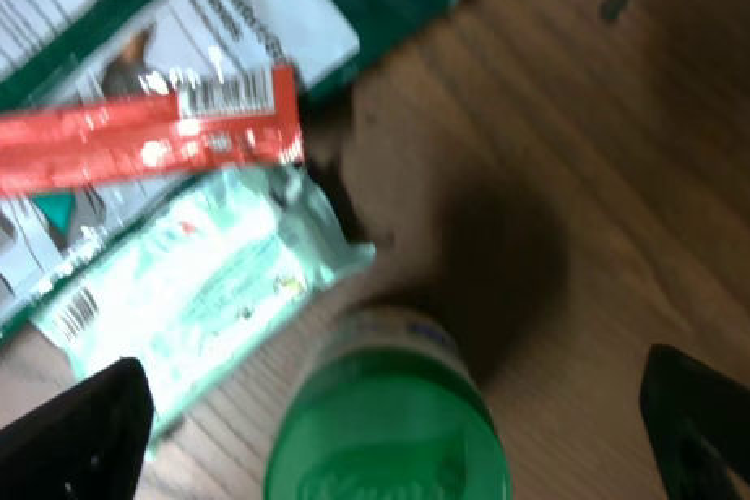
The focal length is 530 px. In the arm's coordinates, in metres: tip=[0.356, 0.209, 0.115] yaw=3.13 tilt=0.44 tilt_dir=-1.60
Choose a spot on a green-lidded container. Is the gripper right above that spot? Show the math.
Green-lidded container: at (387, 435)
Going straight down, the gripper lands at: (383, 293)
Gap right in the image ≈ 0.001 m
Gap up in the image ≈ -0.024 m
Image right, in the arm's axes = (cos(yaw), sin(yaw)) = (cos(3.13), sin(3.13)) = (-1.000, 0.012)
Image up, in the arm's axes = (-sin(yaw), cos(yaw)) = (-0.012, -1.000)
Move = gap right × image right + gap up × image up = 0.001 × (-1.000, 0.012) + (-0.024) × (-0.012, -1.000) = (-0.001, 0.024) m
Goal = tip + move = (0.356, 0.209) + (-0.001, 0.024) = (0.355, 0.233) m
Length of the move = √((-0.001)² + 0.024²) = 0.024 m
Lined up (within 0.02 m)? 0.024 ≥ 0.02, so no
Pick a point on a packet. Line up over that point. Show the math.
Packet: at (189, 294)
Going straight down, the gripper lands at: (383, 293)
Gap right in the image ≈ -0.072 m
Gap up in the image ≈ 0.002 m
Image right, in the arm's axes = (cos(yaw), sin(yaw)) = (cos(3.13), sin(3.13)) = (-1.000, 0.012)
Image up, in the arm's axes = (-sin(yaw), cos(yaw)) = (-0.012, -1.000)
Move = gap right × image right + gap up × image up = -0.072 × (-1.000, 0.012) + 0.002 × (-0.012, -1.000) = (0.072, -0.003) m
Goal = tip + move = (0.356, 0.209) + (0.072, -0.003) = (0.428, 0.206) m
Length of the move = √(0.072² + (-0.003)²) = 0.072 m
Lined up already (within 0.02 m)? 0.072 ≥ 0.02, so no
